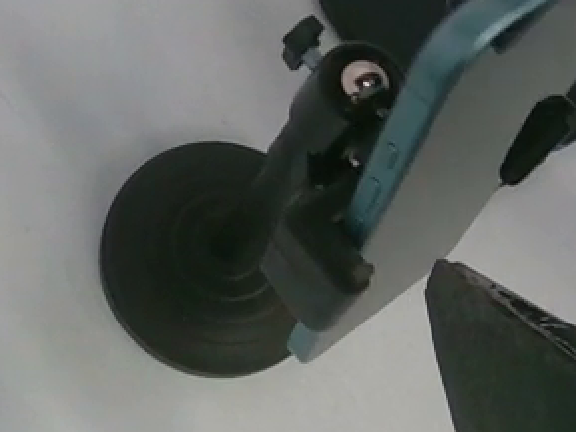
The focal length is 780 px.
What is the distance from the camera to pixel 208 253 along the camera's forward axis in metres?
0.353

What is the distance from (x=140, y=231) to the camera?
1.154 feet

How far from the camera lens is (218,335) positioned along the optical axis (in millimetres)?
349

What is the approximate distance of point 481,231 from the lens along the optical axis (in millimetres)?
421

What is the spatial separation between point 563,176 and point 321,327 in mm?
296

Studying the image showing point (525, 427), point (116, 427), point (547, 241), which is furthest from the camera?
point (547, 241)

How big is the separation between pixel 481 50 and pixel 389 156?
0.029m

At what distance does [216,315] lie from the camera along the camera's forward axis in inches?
13.74

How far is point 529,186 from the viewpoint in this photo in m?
0.439

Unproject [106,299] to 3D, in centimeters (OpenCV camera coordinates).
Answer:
(-8.2, 3.8, 34.9)

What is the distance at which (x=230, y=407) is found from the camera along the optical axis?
352mm

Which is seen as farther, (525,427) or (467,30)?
(467,30)

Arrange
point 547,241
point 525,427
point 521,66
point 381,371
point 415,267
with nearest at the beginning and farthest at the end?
point 525,427 < point 521,66 < point 415,267 < point 381,371 < point 547,241

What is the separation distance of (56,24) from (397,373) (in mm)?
244

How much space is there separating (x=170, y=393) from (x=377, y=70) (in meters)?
0.197

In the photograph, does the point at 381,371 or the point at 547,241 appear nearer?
the point at 381,371

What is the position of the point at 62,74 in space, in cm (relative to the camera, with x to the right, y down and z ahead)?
(-11.4, -7.1, 38.1)

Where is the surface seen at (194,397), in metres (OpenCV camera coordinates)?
(-0.042, 0.080, 0.349)

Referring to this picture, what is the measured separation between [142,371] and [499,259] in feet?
0.636

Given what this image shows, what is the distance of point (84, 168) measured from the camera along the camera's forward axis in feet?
1.209

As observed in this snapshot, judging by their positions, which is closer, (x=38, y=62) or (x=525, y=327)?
(x=525, y=327)

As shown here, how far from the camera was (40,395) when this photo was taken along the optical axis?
0.329 meters

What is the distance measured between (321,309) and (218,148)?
205 mm
